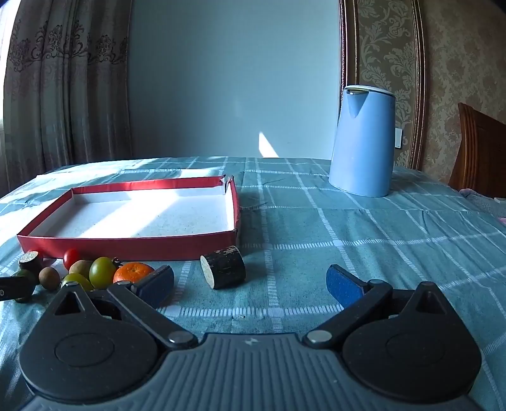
- In a horizontally flipped copy of this image, which side of the dark cut cylinder near column 224, row 268 would the red cherry tomato near column 71, row 256 be on, right or left?
= right
- A mislabeled point sits on the blue kettle although it was supposed to mark the red cherry tomato near column 71, row 256. Is the mistake an offset to the right or left?
= right
- Would pulling the blue kettle to the left bring it closer to the centre of the photo?
= yes
- If both sat the same distance from one lamp, which of the dark cut cylinder near column 224, row 268 or the blue kettle would cast the smaller shadow?
= the dark cut cylinder
- If the red cherry tomato near column 71, row 256 were picked up and set down right beside the blue kettle, would it have moved mostly away from the camera or toward the camera?
= away from the camera
